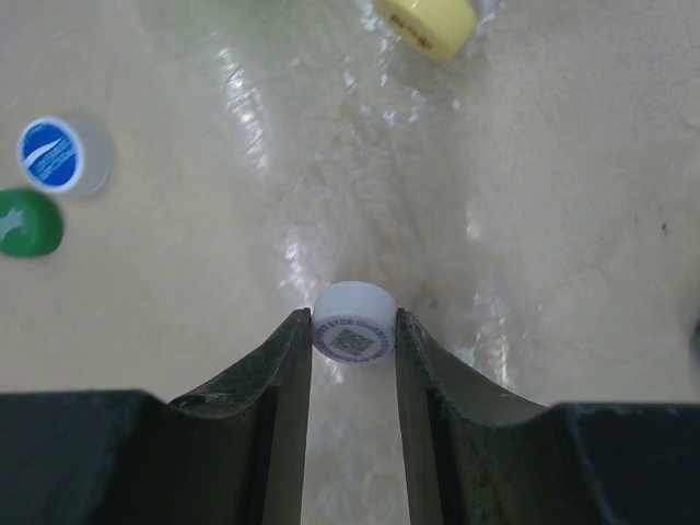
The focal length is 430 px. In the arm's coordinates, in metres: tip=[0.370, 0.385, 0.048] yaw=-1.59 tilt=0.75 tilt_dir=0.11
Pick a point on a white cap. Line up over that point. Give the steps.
White cap: at (353, 319)
Where the gripper would land: (354, 320)
Error right in the image ≈ 0.001 m
Error up in the image ≈ 0.004 m
Image right, in the arm's axes = (cos(yaw), sin(yaw)) = (cos(-1.59), sin(-1.59)) = (-0.019, -1.000)
Image up, in the arm's axes = (-sin(yaw), cos(yaw)) = (1.000, -0.019)
Move = error right × image right + error up × image up = 0.001 × (-0.019, -1.000) + 0.004 × (1.000, -0.019) = (0.004, -0.001) m
Target = tip + move = (0.370, 0.385) + (0.004, -0.001) = (0.374, 0.384) m
Distance to move = √(0.004² + (-0.001)²) = 0.004 m
Already lined up (within 0.02 m)? 0.004 < 0.02, so yes
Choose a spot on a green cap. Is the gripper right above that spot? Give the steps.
Green cap: at (30, 218)
Where the gripper would land: (354, 320)
Error right in the image ≈ -0.138 m
Error up in the image ≈ 0.034 m
Image right, in the arm's axes = (cos(yaw), sin(yaw)) = (cos(-1.59), sin(-1.59)) = (-0.019, -1.000)
Image up, in the arm's axes = (-sin(yaw), cos(yaw)) = (1.000, -0.019)
Move = error right × image right + error up × image up = -0.138 × (-0.019, -1.000) + 0.034 × (1.000, -0.019) = (0.037, 0.137) m
Target = tip + move = (0.370, 0.385) + (0.037, 0.137) = (0.407, 0.522) m
Distance to move = √(0.037² + 0.137²) = 0.142 m
Lined up (within 0.02 m)? 0.142 ≥ 0.02, so no
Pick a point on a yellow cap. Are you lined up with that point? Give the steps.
Yellow cap: at (435, 26)
Where the gripper would land: (354, 320)
Error right in the image ≈ 0.024 m
Error up in the image ≈ 0.086 m
Image right, in the arm's axes = (cos(yaw), sin(yaw)) = (cos(-1.59), sin(-1.59)) = (-0.019, -1.000)
Image up, in the arm's axes = (-sin(yaw), cos(yaw)) = (1.000, -0.019)
Move = error right × image right + error up × image up = 0.024 × (-0.019, -1.000) + 0.086 × (1.000, -0.019) = (0.086, -0.026) m
Target = tip + move = (0.370, 0.385) + (0.086, -0.026) = (0.456, 0.359) m
Distance to move = √(0.086² + (-0.026)²) = 0.090 m
Lined up (within 0.02 m)? 0.090 ≥ 0.02, so no
